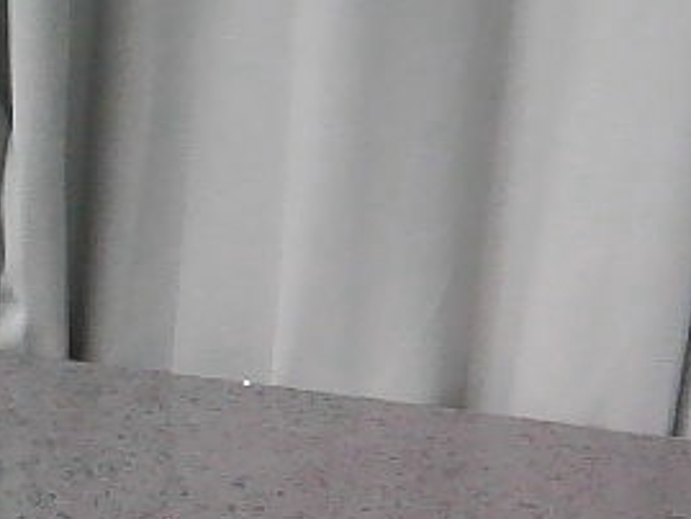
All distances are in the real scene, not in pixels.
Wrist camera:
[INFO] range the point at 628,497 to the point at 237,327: 9.5 inches.
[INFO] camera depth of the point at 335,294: 27.5 inches.
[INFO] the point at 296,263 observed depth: 27.3 inches.
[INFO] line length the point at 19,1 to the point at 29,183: 3.6 inches.
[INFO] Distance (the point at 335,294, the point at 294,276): 1.0 inches.
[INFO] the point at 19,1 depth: 25.7 inches.
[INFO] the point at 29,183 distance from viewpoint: 27.0 inches.
